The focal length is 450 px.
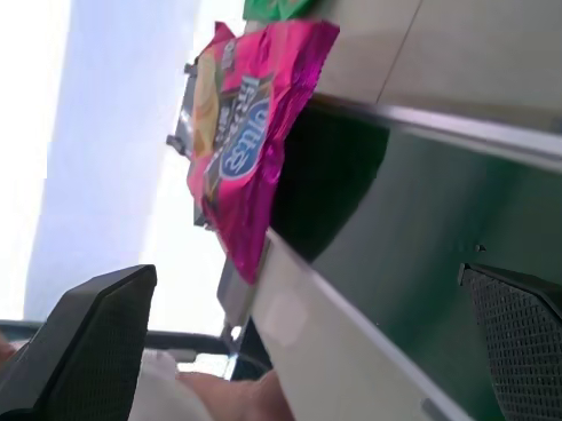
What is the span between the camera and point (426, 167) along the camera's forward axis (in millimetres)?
180

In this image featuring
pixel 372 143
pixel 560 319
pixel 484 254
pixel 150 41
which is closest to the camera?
pixel 560 319

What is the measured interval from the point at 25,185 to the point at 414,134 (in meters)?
0.871

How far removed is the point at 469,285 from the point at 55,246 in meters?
0.986

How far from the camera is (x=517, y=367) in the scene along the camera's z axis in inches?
3.17

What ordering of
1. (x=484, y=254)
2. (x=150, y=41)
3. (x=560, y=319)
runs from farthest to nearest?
(x=150, y=41) → (x=484, y=254) → (x=560, y=319)

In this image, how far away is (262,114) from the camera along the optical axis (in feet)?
0.840

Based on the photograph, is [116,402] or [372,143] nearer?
[116,402]

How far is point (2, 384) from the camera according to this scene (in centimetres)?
5.8

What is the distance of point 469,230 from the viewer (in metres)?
0.155

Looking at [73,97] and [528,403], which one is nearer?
[528,403]

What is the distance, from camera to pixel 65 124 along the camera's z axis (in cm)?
83.5

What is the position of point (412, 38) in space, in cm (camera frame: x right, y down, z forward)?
(9.0, -11.9, 31.7)

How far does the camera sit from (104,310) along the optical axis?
7.3 cm

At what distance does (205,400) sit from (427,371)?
1.654 feet

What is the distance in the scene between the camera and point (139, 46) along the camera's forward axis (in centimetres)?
81.3

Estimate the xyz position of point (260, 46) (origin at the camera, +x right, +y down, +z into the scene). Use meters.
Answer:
(-0.013, -0.100, 0.279)

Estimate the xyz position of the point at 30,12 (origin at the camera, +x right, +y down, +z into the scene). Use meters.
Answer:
(-0.418, -0.332, 0.744)

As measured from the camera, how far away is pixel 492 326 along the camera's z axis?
3.54 inches

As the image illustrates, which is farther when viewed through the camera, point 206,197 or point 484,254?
point 206,197

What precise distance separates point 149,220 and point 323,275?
806 millimetres

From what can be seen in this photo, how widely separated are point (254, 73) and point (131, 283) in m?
0.219

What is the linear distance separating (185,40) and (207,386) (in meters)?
0.605
